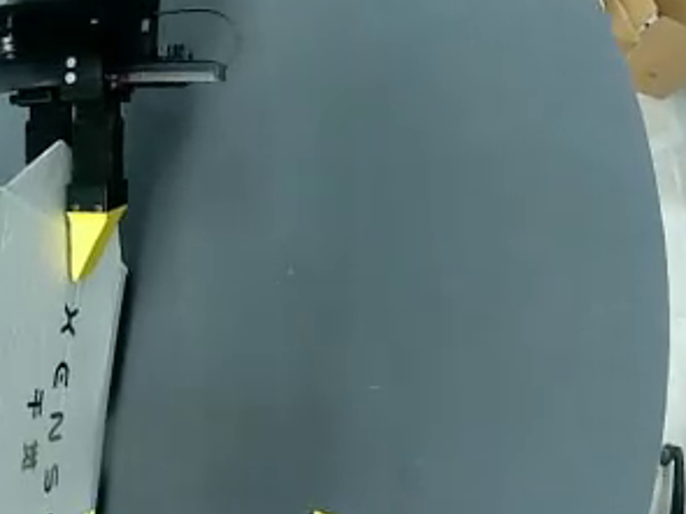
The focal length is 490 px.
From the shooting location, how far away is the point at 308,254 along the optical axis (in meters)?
0.34

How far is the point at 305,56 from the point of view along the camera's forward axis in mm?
383

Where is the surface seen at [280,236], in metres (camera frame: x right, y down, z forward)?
(-0.043, -0.015, 0.341)

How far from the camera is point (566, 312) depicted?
1.254ft

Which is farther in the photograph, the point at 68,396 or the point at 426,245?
the point at 426,245

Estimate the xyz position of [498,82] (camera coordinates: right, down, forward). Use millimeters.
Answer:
(152, -164, 423)

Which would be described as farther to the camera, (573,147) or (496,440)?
(573,147)

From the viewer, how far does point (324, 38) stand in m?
0.39

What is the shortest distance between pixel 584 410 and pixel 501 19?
0.37 meters

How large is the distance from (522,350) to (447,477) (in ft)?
0.37

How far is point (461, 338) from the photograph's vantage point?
354 millimetres

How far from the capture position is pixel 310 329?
13.00 inches

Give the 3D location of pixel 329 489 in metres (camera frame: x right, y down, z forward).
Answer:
(-0.004, 0.156, 0.308)

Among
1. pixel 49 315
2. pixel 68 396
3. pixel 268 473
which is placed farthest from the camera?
pixel 268 473

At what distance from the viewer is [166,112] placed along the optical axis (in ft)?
1.13

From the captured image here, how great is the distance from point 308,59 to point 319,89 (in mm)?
31

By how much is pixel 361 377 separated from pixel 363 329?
0.110ft

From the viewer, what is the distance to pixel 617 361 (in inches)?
15.23

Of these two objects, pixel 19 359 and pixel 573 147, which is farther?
pixel 573 147

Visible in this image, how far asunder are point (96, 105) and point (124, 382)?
0.623 ft

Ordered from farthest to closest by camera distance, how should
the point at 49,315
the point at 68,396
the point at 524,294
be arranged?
the point at 524,294
the point at 68,396
the point at 49,315

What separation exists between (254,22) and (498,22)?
0.25m

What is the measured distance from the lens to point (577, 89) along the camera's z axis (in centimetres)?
45.0
